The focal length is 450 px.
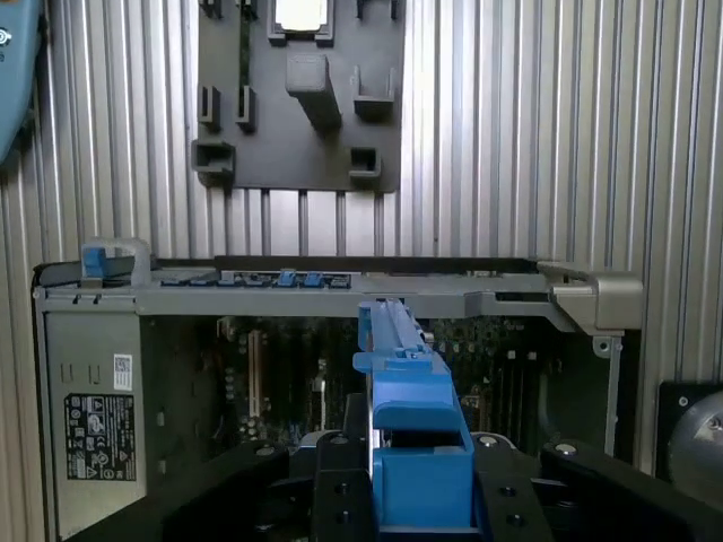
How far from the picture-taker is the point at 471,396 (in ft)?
1.50

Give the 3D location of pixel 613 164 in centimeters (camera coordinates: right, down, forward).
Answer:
(25.9, -11.6, 45.4)

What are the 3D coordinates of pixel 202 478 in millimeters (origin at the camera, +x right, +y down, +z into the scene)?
(-34, 43, 96)

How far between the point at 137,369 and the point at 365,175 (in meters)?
0.25

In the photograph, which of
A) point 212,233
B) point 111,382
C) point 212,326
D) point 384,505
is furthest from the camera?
point 212,233

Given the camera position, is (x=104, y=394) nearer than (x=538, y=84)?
Yes

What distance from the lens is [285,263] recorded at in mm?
452

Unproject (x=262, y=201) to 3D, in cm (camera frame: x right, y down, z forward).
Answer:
(-10.1, -7.8, 46.2)

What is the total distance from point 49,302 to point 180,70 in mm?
275

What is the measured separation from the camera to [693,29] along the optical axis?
445mm

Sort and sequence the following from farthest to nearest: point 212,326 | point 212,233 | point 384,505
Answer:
point 212,233
point 212,326
point 384,505

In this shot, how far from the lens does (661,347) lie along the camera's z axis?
46.8 cm

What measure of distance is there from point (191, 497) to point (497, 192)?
427 mm

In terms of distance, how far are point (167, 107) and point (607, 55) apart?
0.45 m

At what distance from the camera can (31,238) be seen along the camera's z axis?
18.43 inches

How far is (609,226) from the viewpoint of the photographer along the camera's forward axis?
1.495 feet

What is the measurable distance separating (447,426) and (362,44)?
43.1 cm

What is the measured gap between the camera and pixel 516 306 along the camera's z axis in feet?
1.03

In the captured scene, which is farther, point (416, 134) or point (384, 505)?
point (416, 134)

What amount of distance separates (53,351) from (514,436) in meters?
0.42

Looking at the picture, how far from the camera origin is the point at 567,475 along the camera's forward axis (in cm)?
10.8

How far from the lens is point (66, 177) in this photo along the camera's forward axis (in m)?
0.46

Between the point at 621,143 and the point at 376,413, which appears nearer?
the point at 376,413
